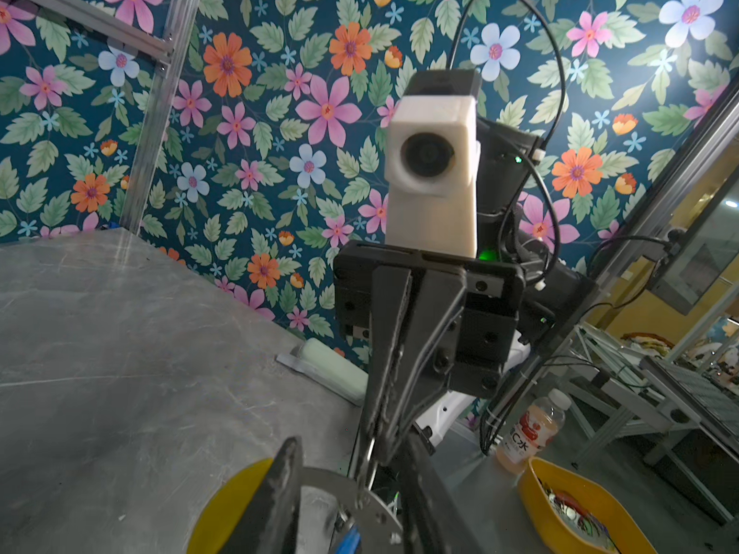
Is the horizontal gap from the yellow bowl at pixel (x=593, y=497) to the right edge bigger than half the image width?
No.
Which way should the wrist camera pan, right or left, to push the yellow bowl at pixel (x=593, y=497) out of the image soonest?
Left.
